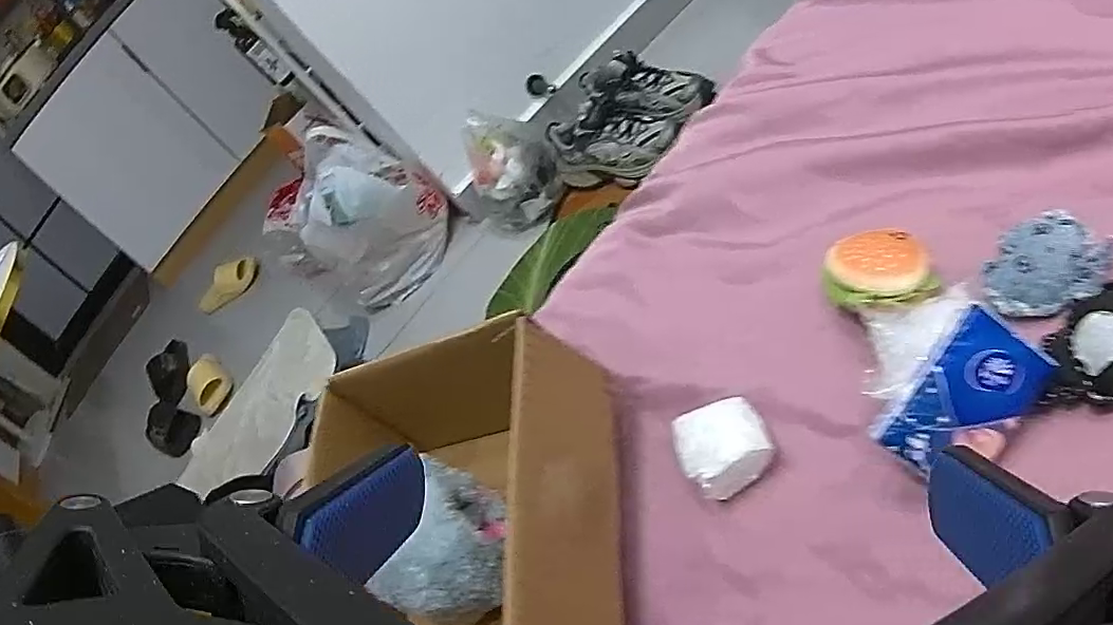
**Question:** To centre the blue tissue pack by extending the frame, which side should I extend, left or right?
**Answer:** Right.

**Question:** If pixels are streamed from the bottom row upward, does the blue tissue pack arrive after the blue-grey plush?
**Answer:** No.

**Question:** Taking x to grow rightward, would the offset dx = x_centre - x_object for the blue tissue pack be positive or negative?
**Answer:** Negative.

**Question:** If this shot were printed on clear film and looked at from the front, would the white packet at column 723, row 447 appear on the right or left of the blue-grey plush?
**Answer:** Left.

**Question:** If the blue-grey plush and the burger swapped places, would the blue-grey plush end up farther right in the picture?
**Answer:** No.

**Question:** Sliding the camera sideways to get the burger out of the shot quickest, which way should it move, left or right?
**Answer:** Left.

